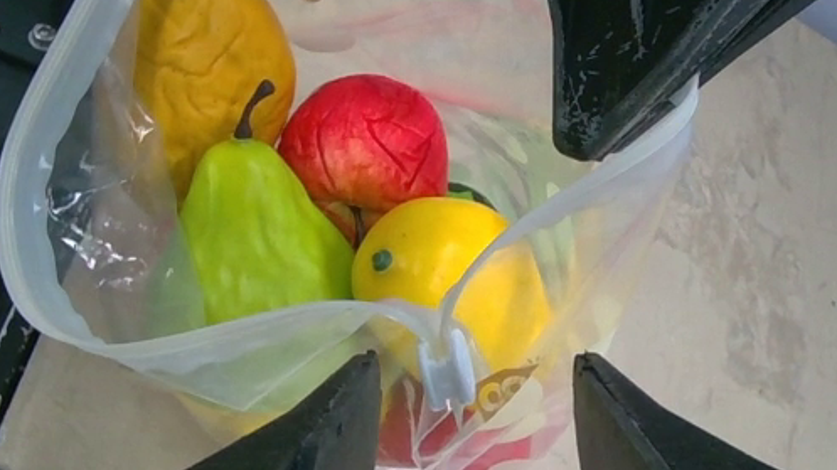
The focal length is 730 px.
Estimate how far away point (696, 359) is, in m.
0.501
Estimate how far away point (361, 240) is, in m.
0.255
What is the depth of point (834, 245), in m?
0.625
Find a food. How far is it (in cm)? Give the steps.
Pixel: (213, 48)
Opposite edges: (139, 97), (287, 40)
Apparent span = √((287 - 139)² + (97 - 40)²) = 159 px
Actual span ≈ 5.0 cm
Distance = focal length × actual span / apparent span = 730 × 5.0 / 159 = 23.0 cm
